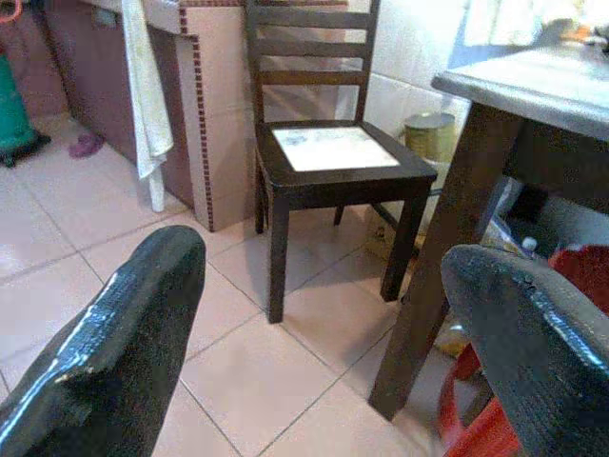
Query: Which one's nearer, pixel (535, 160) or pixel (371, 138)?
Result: pixel (535, 160)
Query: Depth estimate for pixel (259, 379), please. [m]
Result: 0.892
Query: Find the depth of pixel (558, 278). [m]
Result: 0.074
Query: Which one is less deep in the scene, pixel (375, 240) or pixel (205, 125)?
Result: pixel (205, 125)
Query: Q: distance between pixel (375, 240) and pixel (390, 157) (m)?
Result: 0.380
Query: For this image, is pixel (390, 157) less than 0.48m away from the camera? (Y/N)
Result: N
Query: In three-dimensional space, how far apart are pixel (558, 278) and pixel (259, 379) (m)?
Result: 0.901
